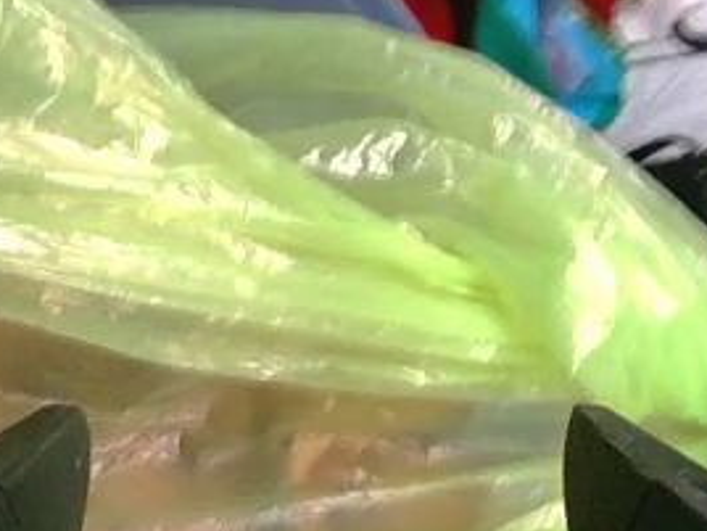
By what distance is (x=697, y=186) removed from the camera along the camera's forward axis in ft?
2.322

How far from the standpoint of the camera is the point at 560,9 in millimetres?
725

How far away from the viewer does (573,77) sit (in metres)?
0.777

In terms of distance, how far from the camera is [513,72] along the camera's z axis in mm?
739

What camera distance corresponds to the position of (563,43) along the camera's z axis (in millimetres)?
751

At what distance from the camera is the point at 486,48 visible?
2.384 ft

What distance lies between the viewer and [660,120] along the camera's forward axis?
0.838 metres

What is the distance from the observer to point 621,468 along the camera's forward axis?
0.389ft
